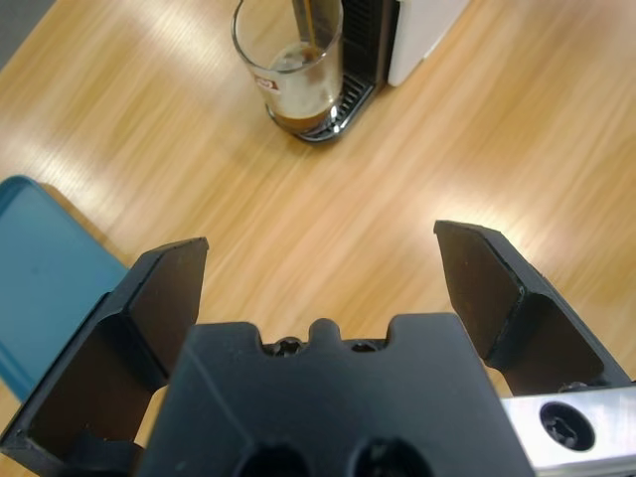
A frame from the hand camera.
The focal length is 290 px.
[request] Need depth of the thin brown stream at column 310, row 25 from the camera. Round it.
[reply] About 23 centimeters
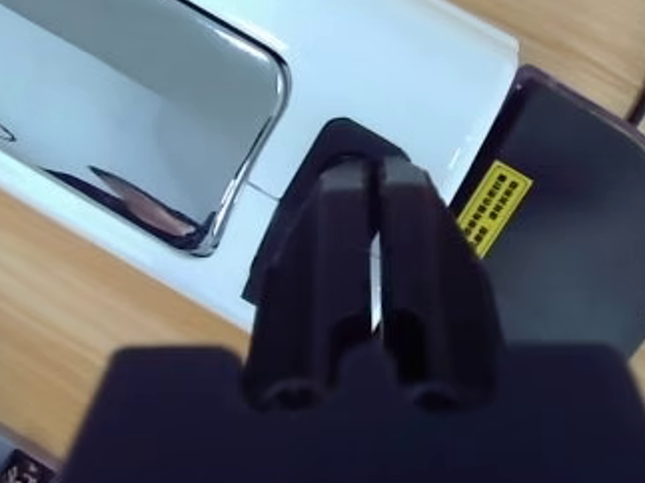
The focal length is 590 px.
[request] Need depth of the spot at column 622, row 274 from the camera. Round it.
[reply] About 16 centimeters
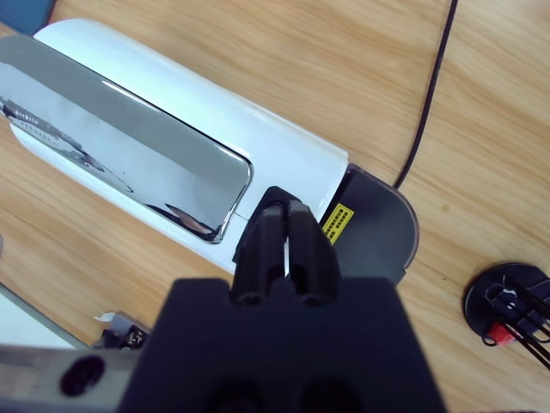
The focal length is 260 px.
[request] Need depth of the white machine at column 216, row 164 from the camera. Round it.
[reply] About 12 centimeters
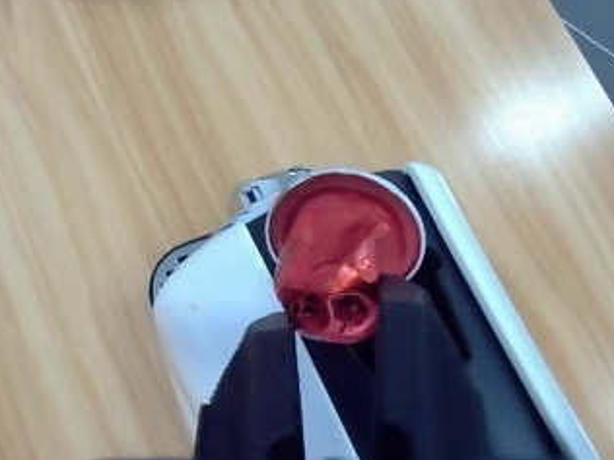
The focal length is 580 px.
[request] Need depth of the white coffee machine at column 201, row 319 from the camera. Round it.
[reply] About 15 centimeters
